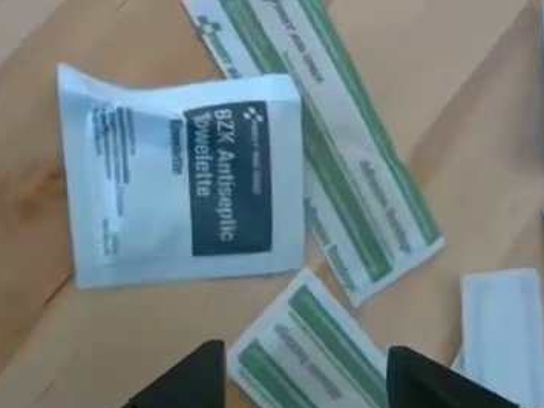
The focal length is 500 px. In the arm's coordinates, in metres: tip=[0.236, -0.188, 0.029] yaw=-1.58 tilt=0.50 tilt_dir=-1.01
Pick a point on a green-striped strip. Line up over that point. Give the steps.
Green-striped strip: pixel (319, 367)
Spot straight below the gripper: (271, 345)
Error right in the image ≈ 0.013 m
Error up in the image ≈ -0.007 m
Image right, in the arm's axes = (cos(yaw), sin(yaw)) = (cos(-1.58), sin(-1.58)) = (-0.009, -1.000)
Image up, in the arm's axes = (-sin(yaw), cos(yaw)) = (1.000, -0.009)
Move = error right · image right + error up · image up = 0.013 · (-0.009, -1.000) + (-0.007) · (1.000, -0.009) = (-0.007, -0.013) m
Goal = tip + move = (0.236, -0.188) + (-0.007, -0.013) = (0.229, -0.201) m
Length of the move = √((-0.007)² + (-0.013)²) = 0.015 m
Lined up before moving (within 0.02 m)? 0.015 < 0.02, so yes
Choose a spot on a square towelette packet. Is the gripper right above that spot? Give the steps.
Square towelette packet: pixel (181, 174)
Spot straight below the gripper: (271, 345)
Error right in the image ≈ -0.023 m
Error up in the image ≈ 0.043 m
Image right, in the arm's axes = (cos(yaw), sin(yaw)) = (cos(-1.58), sin(-1.58)) = (-0.009, -1.000)
Image up, in the arm's axes = (-sin(yaw), cos(yaw)) = (1.000, -0.009)
Move = error right · image right + error up · image up = -0.023 · (-0.009, -1.000) + 0.043 · (1.000, -0.009) = (0.043, 0.023) m
Goal = tip + move = (0.236, -0.188) + (0.043, 0.023) = (0.279, -0.165) m
Length of the move = √(0.043² + 0.023²) = 0.049 m
Lined up (within 0.02 m)? 0.049 ≥ 0.02, so no
